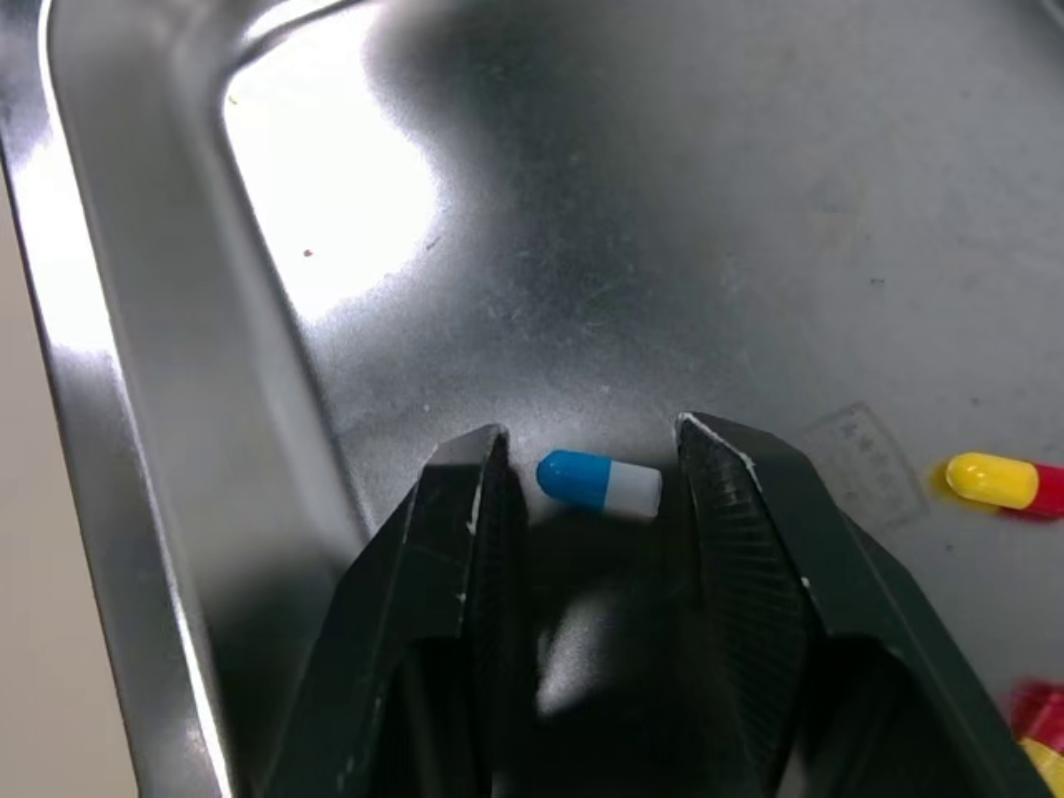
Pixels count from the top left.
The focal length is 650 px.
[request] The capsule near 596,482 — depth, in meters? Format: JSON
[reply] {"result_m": 0.102}
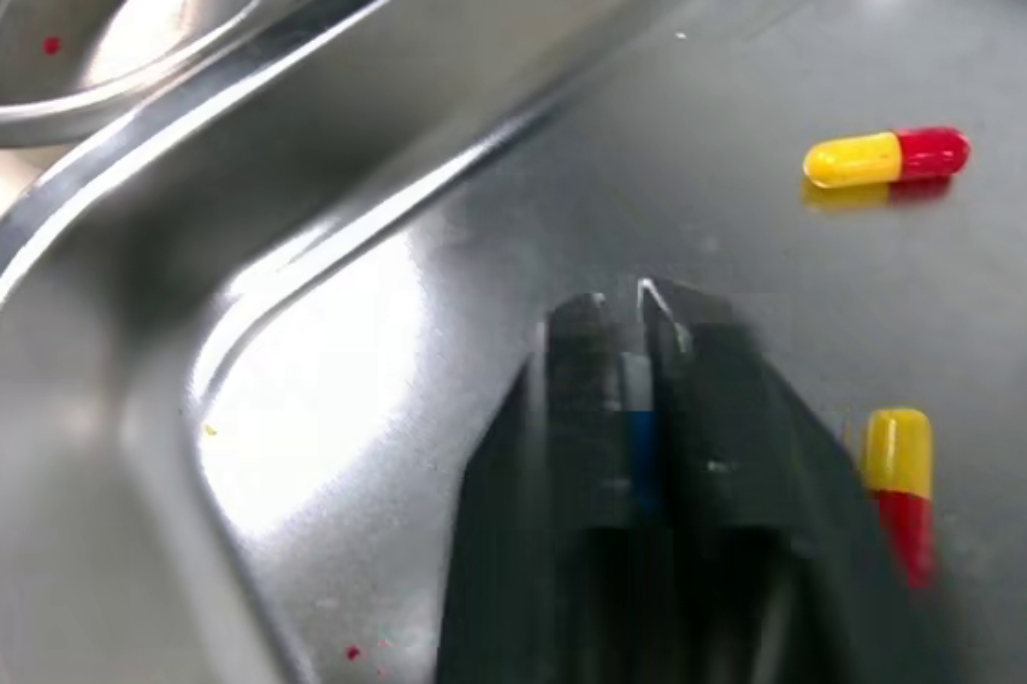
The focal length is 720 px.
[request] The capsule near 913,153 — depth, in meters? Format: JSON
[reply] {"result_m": 0.111}
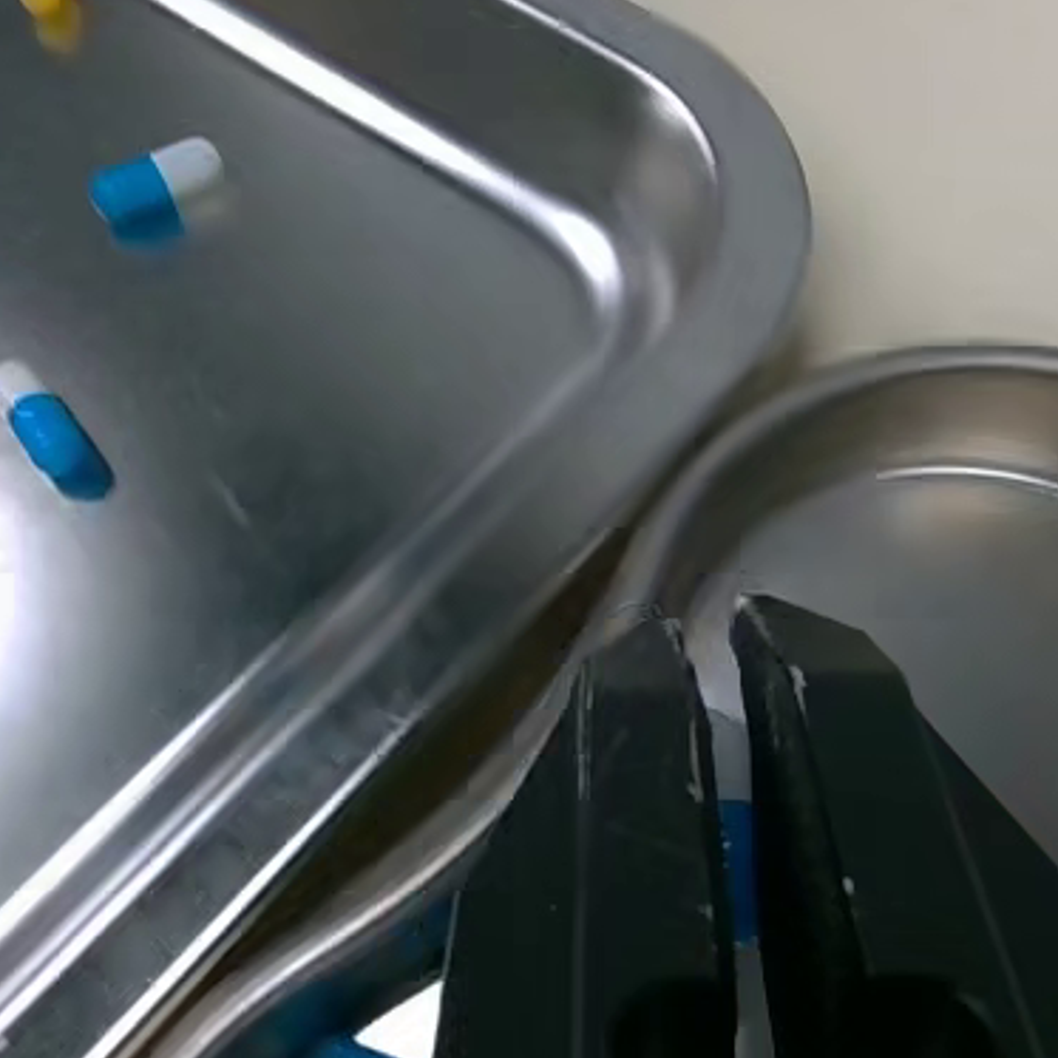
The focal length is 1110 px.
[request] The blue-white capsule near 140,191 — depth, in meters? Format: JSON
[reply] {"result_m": 0.177}
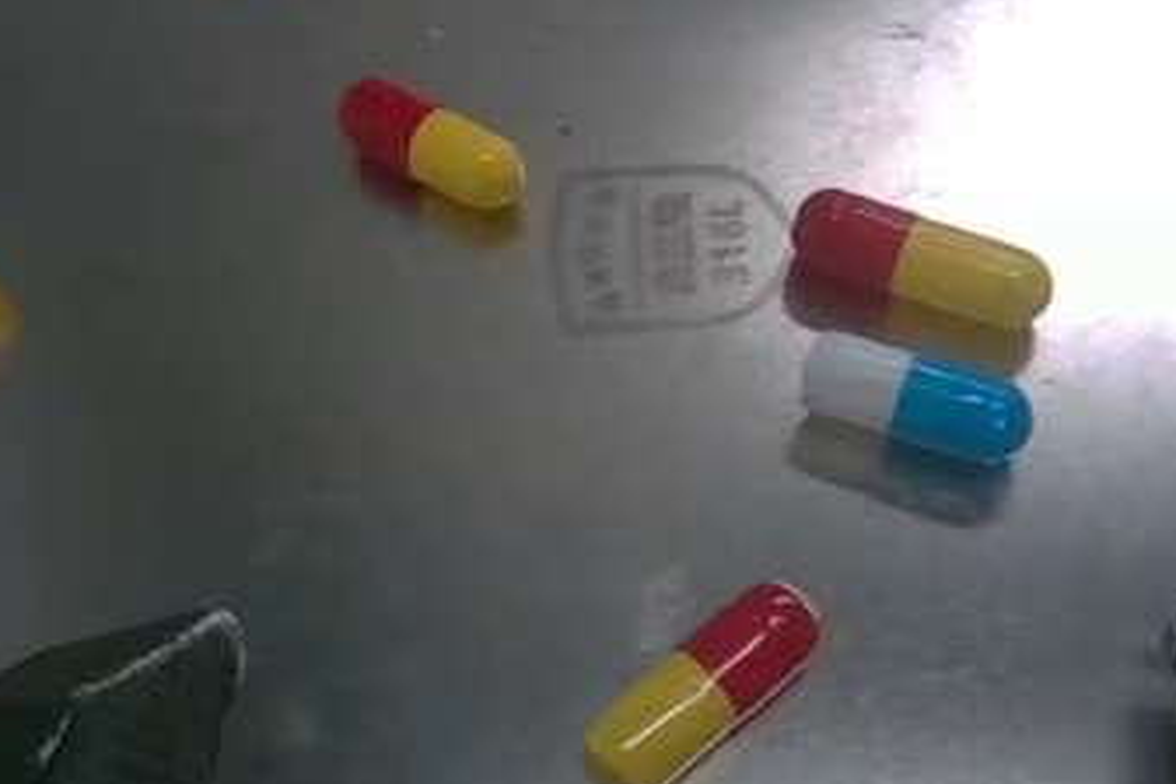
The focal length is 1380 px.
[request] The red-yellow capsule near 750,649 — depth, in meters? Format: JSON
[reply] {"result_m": 0.104}
